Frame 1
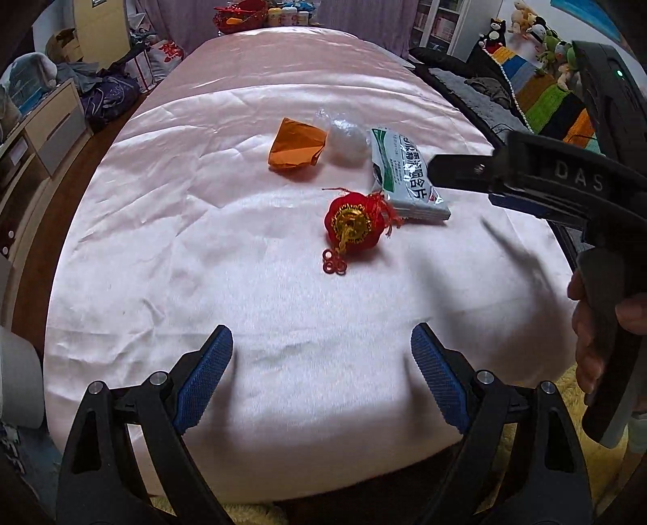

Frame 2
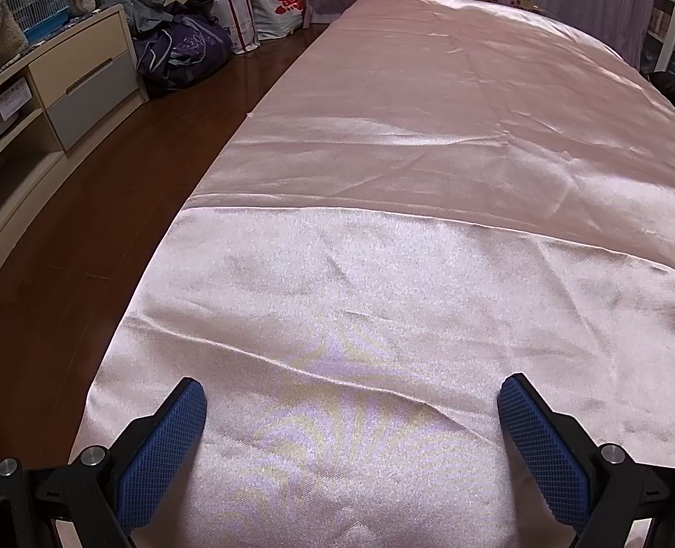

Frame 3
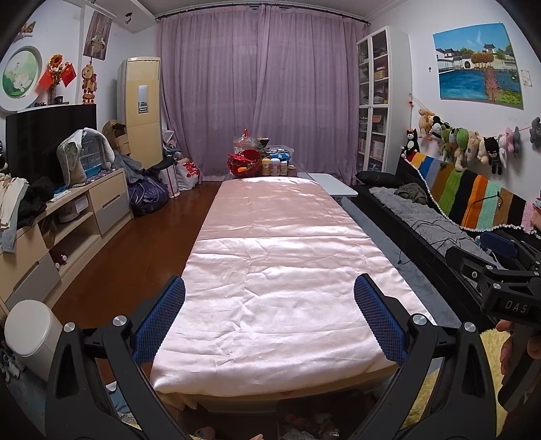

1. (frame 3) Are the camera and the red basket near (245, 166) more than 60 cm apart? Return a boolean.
true
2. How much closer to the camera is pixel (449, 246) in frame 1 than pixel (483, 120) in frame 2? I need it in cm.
3.8 cm
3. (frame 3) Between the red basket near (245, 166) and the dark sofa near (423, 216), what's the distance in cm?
approximately 123.8 cm
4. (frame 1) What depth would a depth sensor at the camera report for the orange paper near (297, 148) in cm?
approximately 18.6 cm
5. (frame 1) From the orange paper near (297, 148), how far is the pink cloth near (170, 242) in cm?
approximately 12.2 cm
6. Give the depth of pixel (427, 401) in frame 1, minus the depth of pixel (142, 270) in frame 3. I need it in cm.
-90.7 cm
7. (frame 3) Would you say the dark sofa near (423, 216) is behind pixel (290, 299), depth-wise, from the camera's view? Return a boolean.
true
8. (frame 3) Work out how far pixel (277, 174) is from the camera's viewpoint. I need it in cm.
approximately 127.0 cm
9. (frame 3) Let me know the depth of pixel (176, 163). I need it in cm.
approximately 213.7 cm
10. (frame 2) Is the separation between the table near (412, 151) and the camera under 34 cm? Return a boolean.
true
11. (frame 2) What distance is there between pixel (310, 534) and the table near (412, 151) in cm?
approximately 18.4 cm
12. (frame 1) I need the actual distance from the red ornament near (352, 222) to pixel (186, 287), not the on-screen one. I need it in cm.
approximately 10.9 cm
